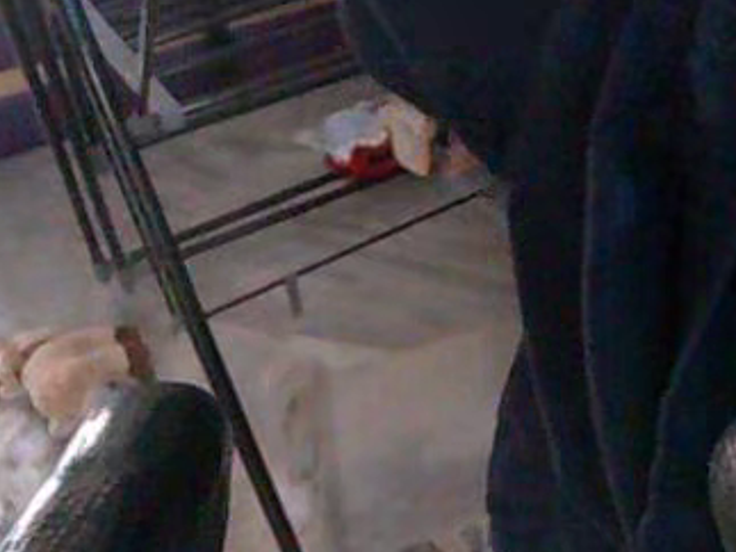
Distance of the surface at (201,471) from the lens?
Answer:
8.7 centimeters
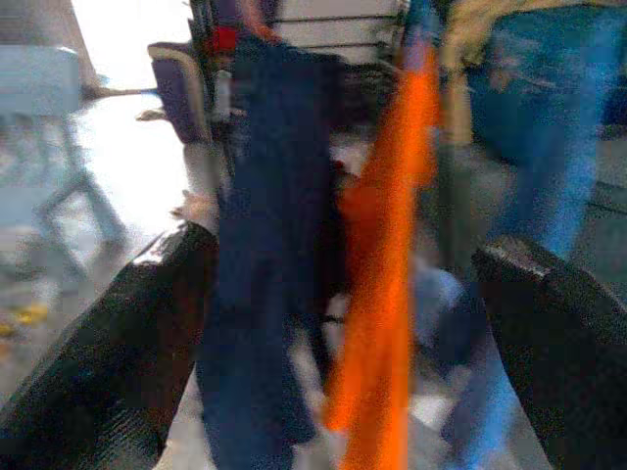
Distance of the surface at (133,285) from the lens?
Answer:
7.0 centimeters
